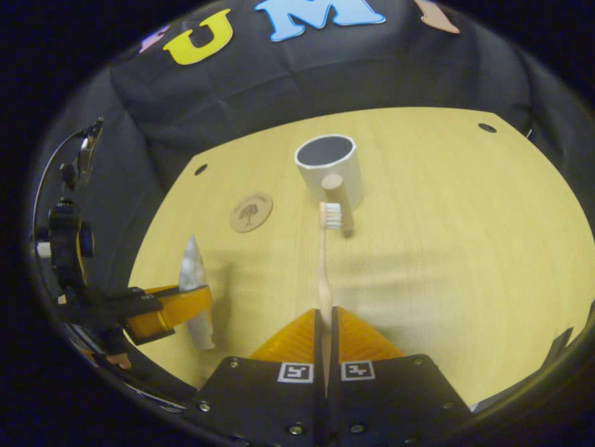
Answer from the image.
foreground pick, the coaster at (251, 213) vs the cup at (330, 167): cup
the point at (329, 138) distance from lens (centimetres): 24.6
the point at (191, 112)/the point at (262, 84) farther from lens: point at (191, 112)
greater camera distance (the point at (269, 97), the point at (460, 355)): point at (269, 97)
